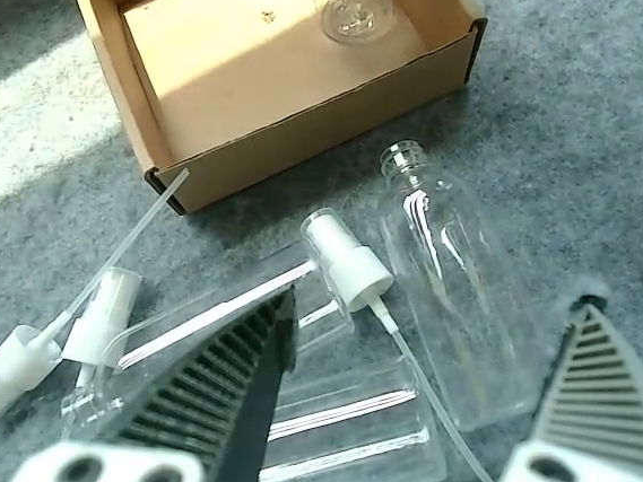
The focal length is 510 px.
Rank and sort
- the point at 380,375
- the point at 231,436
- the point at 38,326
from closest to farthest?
the point at 231,436, the point at 380,375, the point at 38,326

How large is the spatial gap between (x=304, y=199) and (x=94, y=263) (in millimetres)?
102

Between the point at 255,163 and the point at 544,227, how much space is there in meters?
0.12

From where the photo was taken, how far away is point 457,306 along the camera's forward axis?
208 mm

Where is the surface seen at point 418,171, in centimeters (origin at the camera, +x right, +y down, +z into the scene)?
(4.4, -3.2, 23.1)

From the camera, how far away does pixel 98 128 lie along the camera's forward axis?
26.3 cm

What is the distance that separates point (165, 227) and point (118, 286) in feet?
0.12

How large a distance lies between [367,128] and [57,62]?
0.18 m

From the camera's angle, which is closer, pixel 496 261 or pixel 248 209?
pixel 496 261

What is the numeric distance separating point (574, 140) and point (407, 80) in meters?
0.08

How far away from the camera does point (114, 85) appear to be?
0.22 meters

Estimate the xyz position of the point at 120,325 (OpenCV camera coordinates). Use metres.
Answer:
(-0.083, 0.035, 0.210)

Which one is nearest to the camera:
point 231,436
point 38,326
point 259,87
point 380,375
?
point 231,436

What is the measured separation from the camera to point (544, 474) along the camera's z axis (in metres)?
0.07

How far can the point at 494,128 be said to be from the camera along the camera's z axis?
0.768ft

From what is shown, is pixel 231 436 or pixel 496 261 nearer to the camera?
pixel 231 436

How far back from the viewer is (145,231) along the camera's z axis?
0.781ft

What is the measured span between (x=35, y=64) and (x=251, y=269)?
18.3 cm

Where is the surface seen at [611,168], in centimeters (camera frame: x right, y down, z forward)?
(12.4, -3.1, 22.1)

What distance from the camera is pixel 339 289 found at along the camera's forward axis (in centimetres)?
20.2

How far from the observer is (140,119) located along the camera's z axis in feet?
0.72

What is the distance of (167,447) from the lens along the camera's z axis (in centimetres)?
8.3
